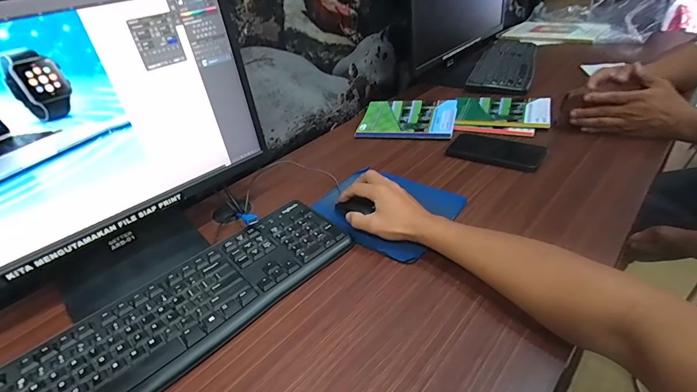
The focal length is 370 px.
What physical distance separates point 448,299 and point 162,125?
0.436m

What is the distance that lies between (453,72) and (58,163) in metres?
0.976

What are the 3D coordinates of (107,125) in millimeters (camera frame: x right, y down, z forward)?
(-299, -88, 455)

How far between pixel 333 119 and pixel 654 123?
0.650m

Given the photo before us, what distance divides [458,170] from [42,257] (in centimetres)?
65.1

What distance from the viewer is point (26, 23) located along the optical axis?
0.379 meters

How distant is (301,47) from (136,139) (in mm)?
417

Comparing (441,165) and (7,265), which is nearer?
(7,265)

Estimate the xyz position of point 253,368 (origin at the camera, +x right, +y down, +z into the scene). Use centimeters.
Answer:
(-10.0, 18.2, 38.6)

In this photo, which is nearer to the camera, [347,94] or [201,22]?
[201,22]

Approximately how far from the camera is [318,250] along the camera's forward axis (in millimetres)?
503

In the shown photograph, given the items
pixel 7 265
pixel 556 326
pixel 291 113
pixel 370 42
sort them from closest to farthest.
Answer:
pixel 556 326 < pixel 7 265 < pixel 291 113 < pixel 370 42

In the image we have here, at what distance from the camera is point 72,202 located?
45.5cm

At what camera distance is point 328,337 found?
412 mm

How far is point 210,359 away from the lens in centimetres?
40.1

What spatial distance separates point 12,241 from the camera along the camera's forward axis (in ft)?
1.397

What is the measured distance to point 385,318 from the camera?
0.419 metres

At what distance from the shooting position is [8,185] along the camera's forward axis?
411 millimetres

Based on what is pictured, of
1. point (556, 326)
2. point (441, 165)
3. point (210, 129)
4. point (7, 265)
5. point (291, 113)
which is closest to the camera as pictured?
point (556, 326)

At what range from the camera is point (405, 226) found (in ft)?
1.585

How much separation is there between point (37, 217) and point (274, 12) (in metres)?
0.515

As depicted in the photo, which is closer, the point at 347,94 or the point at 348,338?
the point at 348,338

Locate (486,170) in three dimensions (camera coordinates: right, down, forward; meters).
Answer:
(0.252, -0.046, 0.671)
